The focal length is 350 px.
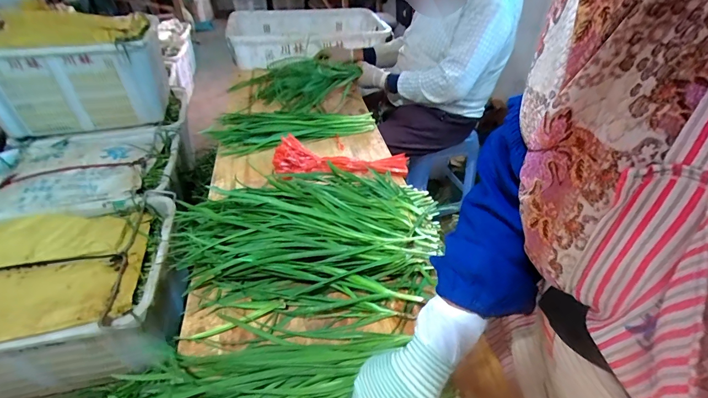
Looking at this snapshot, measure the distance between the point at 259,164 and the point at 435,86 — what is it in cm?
61.7

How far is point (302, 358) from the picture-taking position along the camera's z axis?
1.511 feet

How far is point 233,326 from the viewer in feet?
1.76

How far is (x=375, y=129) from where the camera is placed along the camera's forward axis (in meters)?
1.06

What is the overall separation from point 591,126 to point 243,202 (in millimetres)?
593

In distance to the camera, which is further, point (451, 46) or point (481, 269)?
point (451, 46)

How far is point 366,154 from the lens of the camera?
951 mm

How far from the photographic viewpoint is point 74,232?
98.6 cm

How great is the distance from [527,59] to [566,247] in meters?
2.39

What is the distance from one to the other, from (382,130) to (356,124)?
0.832ft

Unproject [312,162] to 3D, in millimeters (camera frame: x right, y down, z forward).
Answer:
(-100, -88, 840)

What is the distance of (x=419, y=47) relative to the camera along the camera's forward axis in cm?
121.9

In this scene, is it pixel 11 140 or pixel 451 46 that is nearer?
pixel 451 46

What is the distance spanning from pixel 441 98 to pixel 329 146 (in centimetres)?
42.4

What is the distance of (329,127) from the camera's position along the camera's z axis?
3.356 feet

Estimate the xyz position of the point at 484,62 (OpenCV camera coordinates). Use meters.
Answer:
(0.409, -0.428, 1.083)

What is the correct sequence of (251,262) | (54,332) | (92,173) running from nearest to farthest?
(251,262) → (54,332) → (92,173)

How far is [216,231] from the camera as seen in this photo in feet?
2.10

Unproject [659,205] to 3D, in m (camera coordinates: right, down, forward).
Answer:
(0.142, 0.003, 0.161)

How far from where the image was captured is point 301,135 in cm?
99.1

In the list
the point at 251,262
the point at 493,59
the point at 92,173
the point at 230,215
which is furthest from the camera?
the point at 92,173
